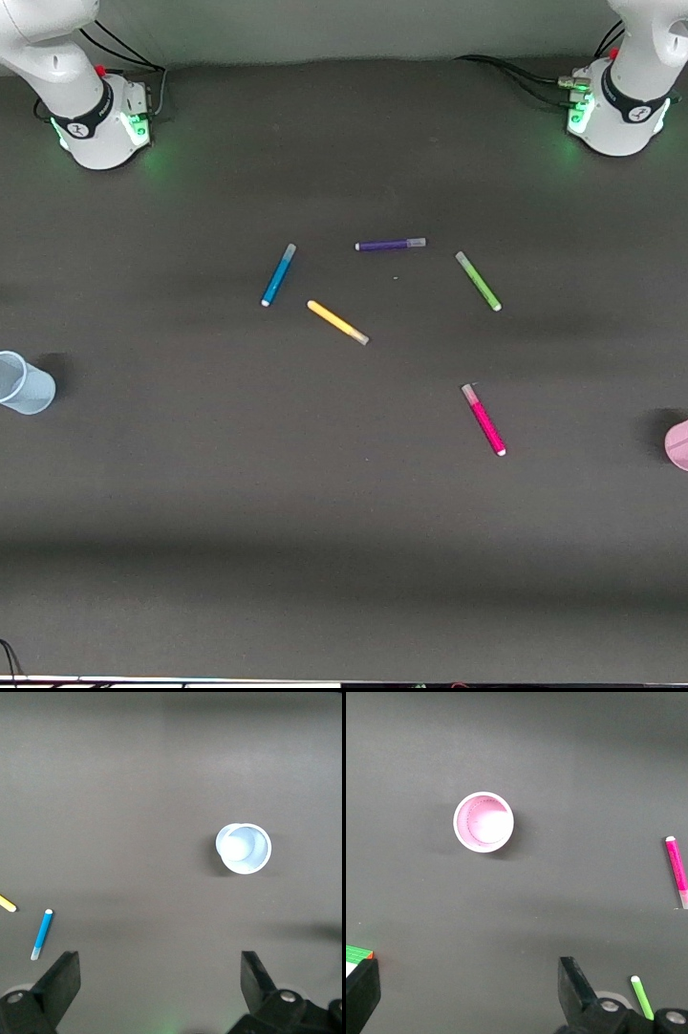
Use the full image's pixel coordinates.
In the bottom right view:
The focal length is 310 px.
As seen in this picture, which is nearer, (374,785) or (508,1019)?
(374,785)

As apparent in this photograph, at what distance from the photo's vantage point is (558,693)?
51.5 centimetres

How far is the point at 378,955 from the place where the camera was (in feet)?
1.898

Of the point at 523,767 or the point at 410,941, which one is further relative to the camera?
the point at 410,941

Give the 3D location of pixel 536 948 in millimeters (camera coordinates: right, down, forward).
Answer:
(36, 159, 577)

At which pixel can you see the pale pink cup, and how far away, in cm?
(482, 822), 53.2 cm

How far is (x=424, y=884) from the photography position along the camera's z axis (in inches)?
22.02

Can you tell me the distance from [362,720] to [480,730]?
21.3 centimetres

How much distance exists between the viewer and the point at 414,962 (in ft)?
1.903

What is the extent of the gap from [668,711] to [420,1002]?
0.689 metres

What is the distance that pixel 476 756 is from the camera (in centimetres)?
52.8

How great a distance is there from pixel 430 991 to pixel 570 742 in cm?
52.9

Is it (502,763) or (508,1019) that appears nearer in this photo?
(502,763)

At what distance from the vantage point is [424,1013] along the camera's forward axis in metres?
0.595

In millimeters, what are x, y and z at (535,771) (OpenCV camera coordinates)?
(30, -158, 532)

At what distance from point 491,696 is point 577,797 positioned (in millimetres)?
226

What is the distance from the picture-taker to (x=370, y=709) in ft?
1.692

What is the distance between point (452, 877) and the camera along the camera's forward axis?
0.558 meters
